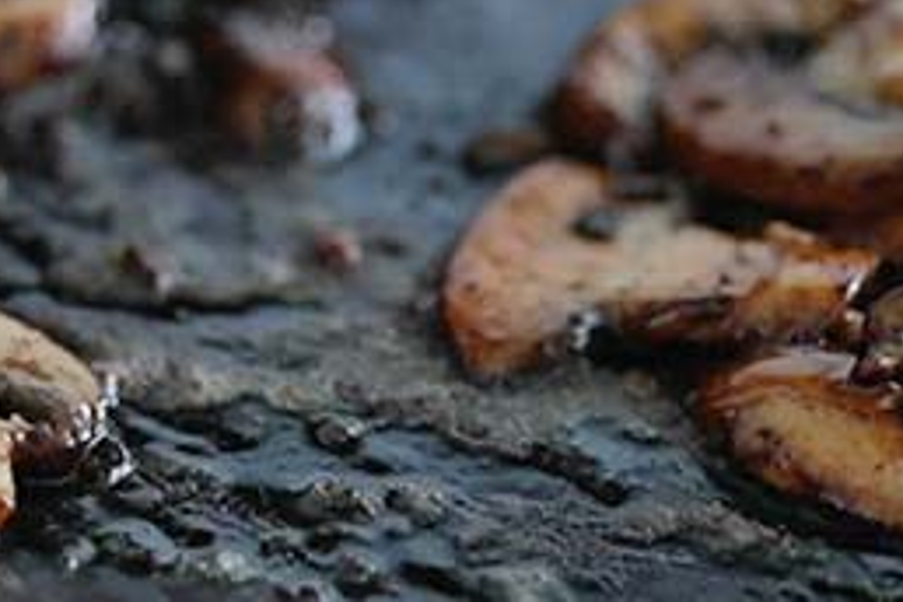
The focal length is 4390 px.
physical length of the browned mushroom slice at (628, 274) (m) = 0.034
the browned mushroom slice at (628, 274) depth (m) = 0.359
